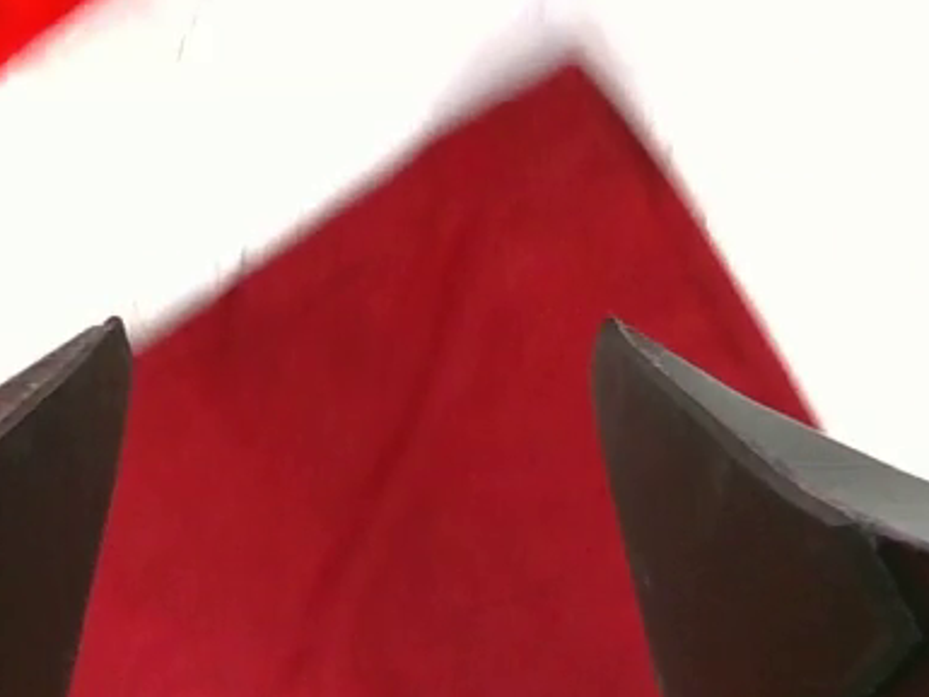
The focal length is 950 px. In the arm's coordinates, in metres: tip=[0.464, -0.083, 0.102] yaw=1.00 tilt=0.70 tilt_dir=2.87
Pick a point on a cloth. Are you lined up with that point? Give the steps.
Cloth: pixel (365, 580)
Where the gripper would land, going straight down: (443, 234)
Offset right in the picture ≈ -0.020 m
Offset up in the picture ≈ -0.100 m
Picture right, in the arm's axes = (cos(yaw), sin(yaw)) = (cos(1.00), sin(1.00)) = (0.540, 0.841)
Picture up, in the arm's axes = (-sin(yaw), cos(yaw)) = (-0.841, 0.540)
Move = offset right × picture right + offset up × picture up = -0.020 × (0.540, 0.841) + (-0.100) × (-0.841, 0.540) = (0.073, -0.071) m
New position = tip + move = (0.464, -0.083) + (0.073, -0.071) = (0.537, -0.154) m
Length of the move = √(0.073² + (-0.071)²) = 0.102 m
Lined up (within 0.02 m)? 0.102 ≥ 0.02, so no
